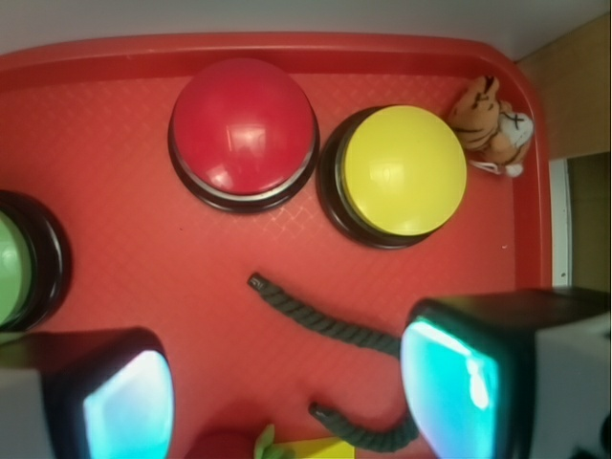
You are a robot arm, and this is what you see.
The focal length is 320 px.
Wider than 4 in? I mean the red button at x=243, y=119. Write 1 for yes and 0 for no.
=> 0
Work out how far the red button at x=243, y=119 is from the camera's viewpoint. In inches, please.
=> 6.0
